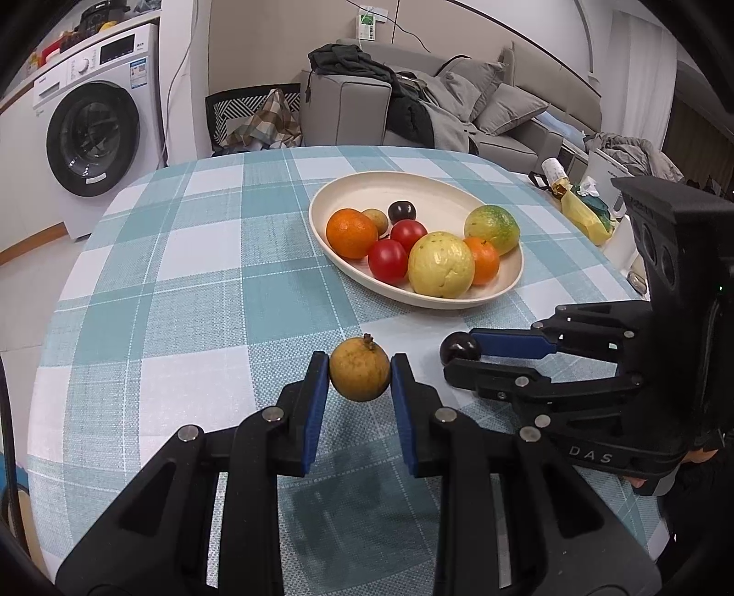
1. is the cream oval bowl @ 437,200 down or up from the small brown round fruit @ 360,375 in the frame
Up
2. Answer farther or closer: relative to the camera, which way must the small brown round fruit @ 360,375 move to reach the cream oval bowl @ 437,200?
Farther
3. Is the width of the small brown round fruit @ 360,375 under 4.6 centimeters?
Yes
